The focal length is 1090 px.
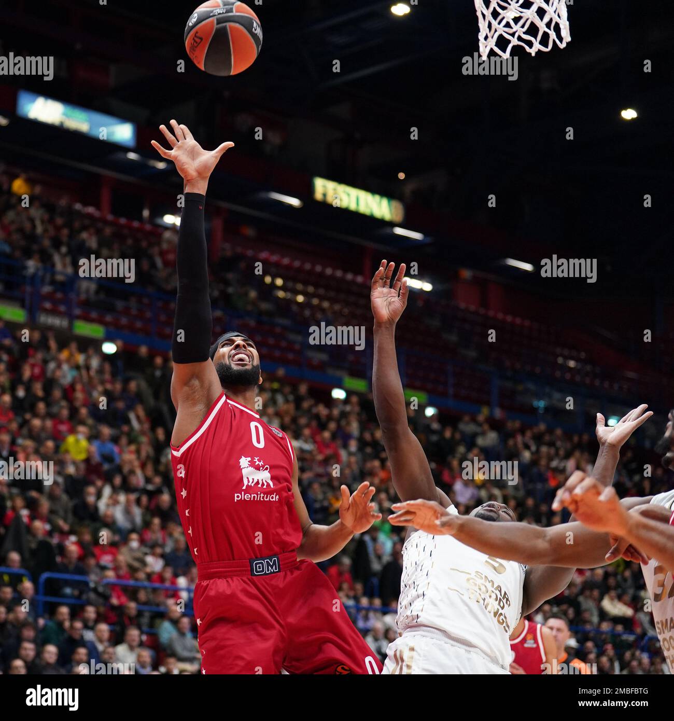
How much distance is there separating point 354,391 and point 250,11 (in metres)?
14.1

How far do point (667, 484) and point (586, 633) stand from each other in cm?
738

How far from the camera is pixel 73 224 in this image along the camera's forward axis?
19188mm

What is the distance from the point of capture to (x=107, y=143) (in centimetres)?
1994

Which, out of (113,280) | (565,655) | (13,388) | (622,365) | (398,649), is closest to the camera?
(398,649)

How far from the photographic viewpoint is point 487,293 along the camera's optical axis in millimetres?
28797

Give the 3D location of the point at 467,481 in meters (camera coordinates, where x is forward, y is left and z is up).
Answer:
(17.72, -2.13, -1.96)

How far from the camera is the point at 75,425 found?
14203 millimetres

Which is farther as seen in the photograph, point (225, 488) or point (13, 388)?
point (13, 388)

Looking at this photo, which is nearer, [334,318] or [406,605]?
[406,605]

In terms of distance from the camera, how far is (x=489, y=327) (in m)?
26.0

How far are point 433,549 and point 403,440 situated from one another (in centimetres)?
53

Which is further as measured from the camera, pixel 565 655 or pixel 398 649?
pixel 565 655

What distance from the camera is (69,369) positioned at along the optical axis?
49.2 feet

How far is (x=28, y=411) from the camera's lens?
1395cm

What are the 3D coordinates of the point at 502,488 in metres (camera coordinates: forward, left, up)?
(18.64, -2.83, -2.19)

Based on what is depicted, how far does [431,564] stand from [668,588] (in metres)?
0.93

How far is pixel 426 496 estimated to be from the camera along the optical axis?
4672mm

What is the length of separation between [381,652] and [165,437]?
14.5 feet

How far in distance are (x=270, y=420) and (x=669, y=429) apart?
1218 cm

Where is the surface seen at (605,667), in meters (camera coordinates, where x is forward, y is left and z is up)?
(14.24, -3.51, -4.01)
